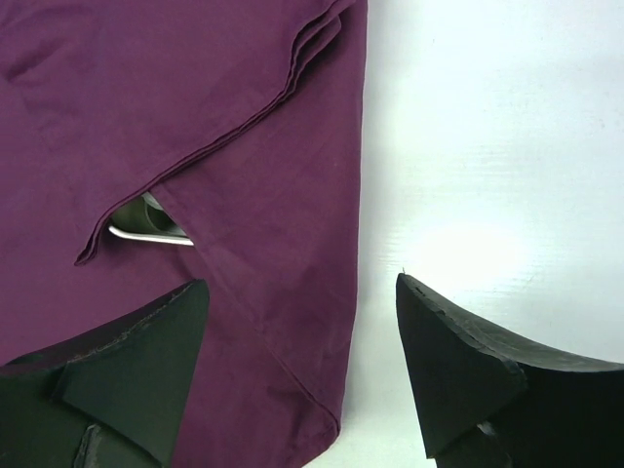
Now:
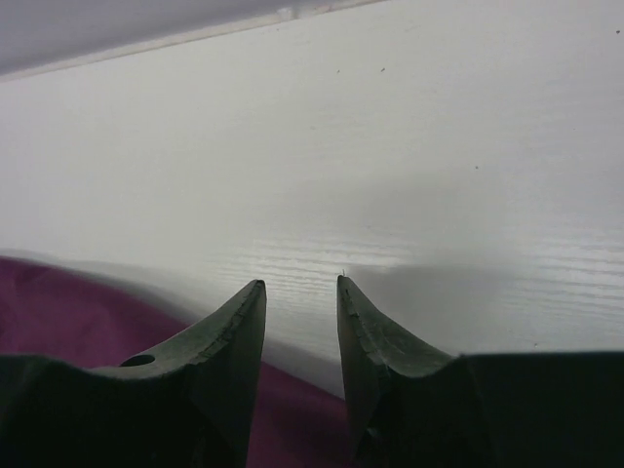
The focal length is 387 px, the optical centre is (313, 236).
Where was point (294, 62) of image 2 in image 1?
out of view
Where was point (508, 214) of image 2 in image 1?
out of view
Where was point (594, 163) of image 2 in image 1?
out of view
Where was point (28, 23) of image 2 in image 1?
out of view
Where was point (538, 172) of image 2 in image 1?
out of view
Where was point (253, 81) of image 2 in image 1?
out of view
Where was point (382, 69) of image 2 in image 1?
out of view
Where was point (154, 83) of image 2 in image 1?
out of view
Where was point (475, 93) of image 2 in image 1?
out of view
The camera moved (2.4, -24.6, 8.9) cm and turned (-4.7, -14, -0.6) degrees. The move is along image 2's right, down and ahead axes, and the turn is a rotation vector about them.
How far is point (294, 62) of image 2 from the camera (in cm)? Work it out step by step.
In image 1: out of view, so can't triangulate
Estimated depth: about 21.0 cm
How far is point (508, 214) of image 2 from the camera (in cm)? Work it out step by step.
In image 1: out of view, so can't triangulate
Estimated depth: about 16.6 cm
